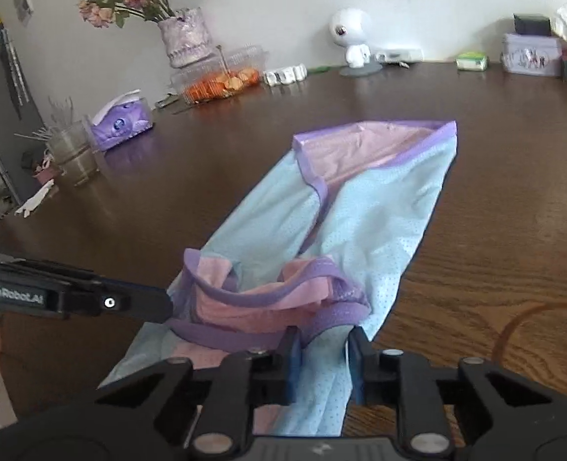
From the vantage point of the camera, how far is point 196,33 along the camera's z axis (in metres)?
0.886

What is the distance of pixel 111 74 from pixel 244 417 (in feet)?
5.962

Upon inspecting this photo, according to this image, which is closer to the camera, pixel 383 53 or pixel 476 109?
pixel 476 109

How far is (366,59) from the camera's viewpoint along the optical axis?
651 mm

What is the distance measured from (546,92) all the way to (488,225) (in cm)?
32.7

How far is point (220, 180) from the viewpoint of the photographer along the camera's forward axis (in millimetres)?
418

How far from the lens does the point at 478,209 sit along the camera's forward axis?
0.243 m

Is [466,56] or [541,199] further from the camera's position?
[466,56]

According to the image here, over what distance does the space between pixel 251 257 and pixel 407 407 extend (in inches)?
7.88

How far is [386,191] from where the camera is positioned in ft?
0.924

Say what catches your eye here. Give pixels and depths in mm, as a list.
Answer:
- brown wooden table (523, 206): 229 mm
- light blue garment (374, 216): 254 mm

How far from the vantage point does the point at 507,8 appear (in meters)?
0.474

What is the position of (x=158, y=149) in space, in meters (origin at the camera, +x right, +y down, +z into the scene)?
(-0.225, -0.144, 0.628)

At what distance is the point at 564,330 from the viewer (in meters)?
0.144

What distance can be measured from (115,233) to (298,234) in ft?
0.834

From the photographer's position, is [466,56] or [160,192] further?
[466,56]

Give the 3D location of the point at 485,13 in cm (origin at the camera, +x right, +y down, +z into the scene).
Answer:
(34.7, -39.8, 50.7)

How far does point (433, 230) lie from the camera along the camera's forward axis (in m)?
0.240
